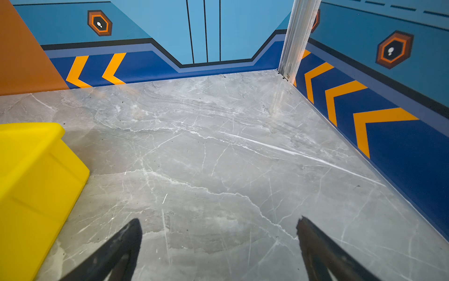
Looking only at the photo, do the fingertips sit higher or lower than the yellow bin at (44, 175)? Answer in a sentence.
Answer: The fingertips are lower in the photo.
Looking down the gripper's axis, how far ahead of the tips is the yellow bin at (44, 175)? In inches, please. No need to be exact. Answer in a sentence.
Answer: Projected onto the approach axis, the distance from the fingertips to the yellow bin at (44, 175) comes to 2 inches.
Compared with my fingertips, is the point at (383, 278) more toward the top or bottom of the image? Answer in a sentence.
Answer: The point at (383, 278) is closer to the bottom edge than the fingertips.
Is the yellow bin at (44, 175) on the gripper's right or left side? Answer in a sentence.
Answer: For alignment with the yellow bin at (44, 175), the direction of travel is left.
